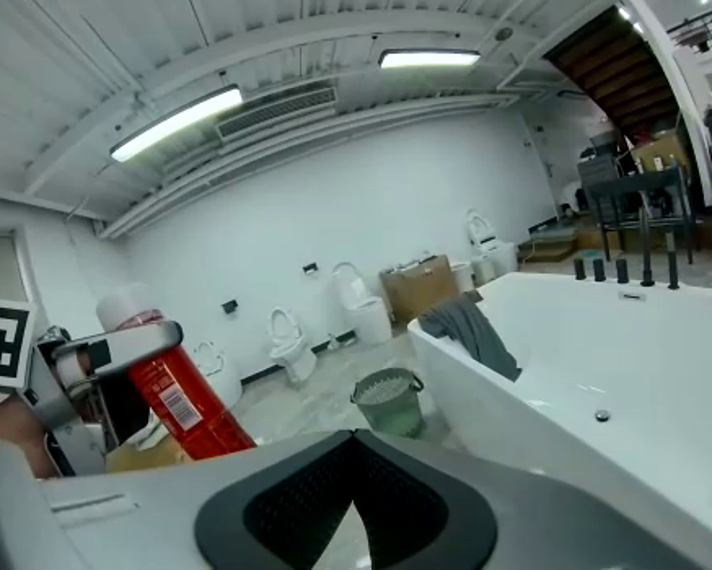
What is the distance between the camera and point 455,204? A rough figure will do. 3.4 meters
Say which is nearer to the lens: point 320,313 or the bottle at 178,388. the bottle at 178,388
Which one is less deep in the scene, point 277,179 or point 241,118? point 241,118
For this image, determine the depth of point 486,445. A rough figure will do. 0.7 meters
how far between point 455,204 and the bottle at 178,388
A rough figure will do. 3.8 meters
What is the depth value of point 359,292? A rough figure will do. 2.9 meters
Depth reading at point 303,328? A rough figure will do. 3.1 meters
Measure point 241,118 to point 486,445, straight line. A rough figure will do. 3.1 meters
